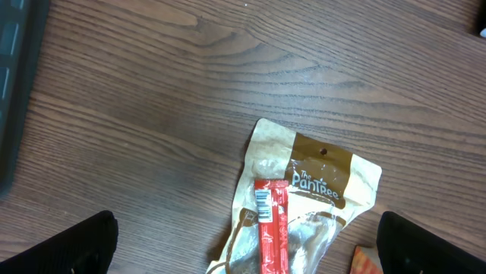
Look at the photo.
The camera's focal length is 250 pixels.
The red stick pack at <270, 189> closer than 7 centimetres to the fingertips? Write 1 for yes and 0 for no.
0
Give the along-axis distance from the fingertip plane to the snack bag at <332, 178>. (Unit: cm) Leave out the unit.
14.2
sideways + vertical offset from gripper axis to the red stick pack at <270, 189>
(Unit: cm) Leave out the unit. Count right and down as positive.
[2.7, 8.0]
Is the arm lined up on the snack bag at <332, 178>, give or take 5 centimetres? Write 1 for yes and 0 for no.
0
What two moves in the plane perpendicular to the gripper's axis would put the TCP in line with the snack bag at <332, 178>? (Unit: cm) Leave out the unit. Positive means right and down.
[9.3, 7.9]
